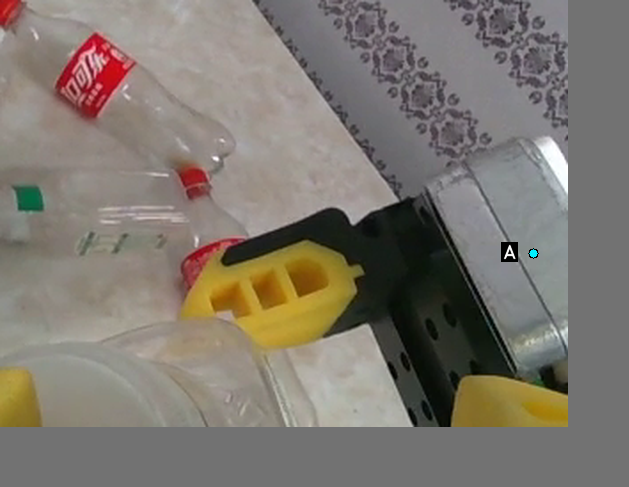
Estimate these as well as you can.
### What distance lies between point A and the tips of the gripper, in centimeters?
roughly 6.8 cm

